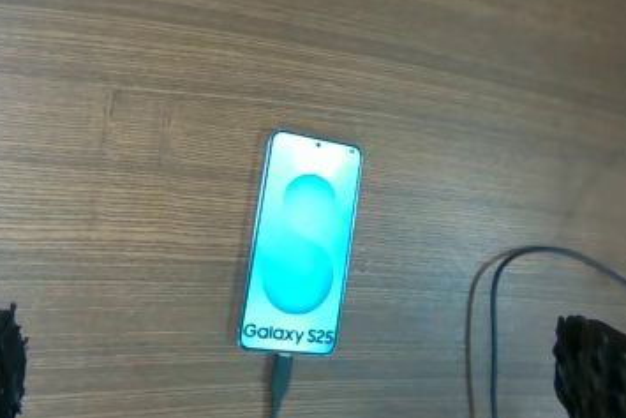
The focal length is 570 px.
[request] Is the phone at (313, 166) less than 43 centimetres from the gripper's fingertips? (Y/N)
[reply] Y
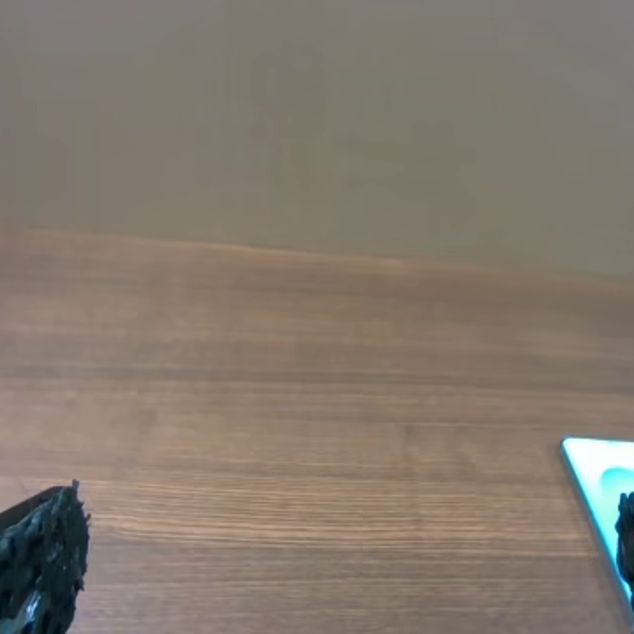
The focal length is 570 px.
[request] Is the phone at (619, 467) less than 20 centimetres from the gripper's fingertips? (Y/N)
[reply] N
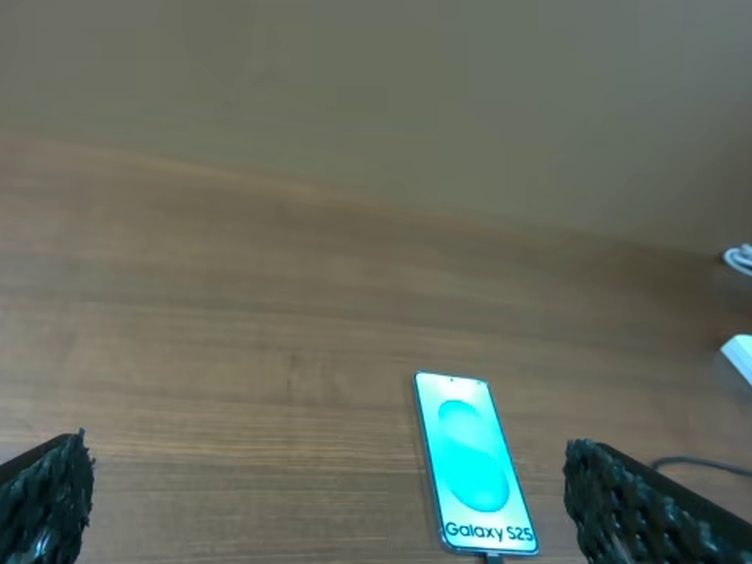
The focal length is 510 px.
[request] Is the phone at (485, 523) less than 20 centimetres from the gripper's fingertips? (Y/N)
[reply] N
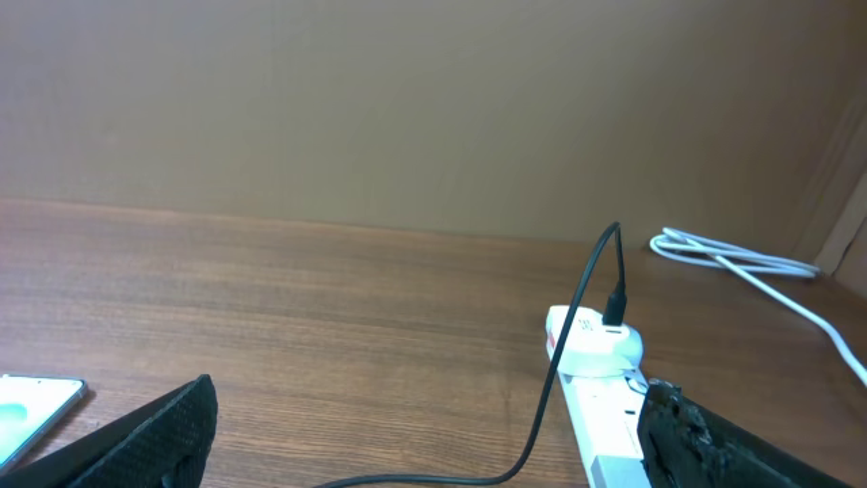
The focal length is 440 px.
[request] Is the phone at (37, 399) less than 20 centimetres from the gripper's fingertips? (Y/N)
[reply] N
